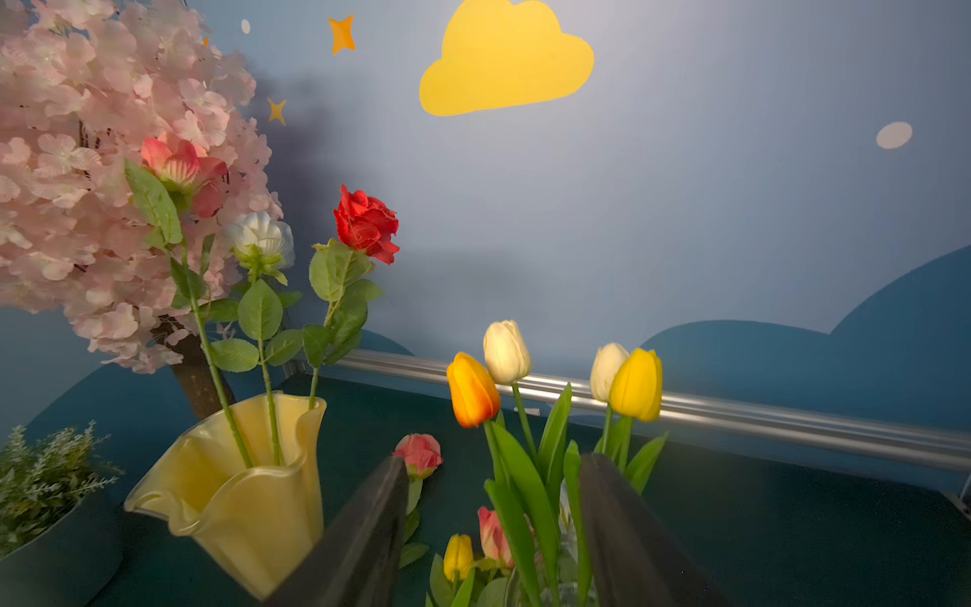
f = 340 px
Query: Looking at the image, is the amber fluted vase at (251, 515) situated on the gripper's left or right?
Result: left
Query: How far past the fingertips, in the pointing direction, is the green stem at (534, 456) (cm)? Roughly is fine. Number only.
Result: 12
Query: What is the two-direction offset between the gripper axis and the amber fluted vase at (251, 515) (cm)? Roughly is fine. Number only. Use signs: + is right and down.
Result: [-20, +20]
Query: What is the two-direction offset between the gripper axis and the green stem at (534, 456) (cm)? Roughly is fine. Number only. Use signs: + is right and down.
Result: [+4, +13]
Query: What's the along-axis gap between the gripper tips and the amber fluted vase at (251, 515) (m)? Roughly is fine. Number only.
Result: 0.12
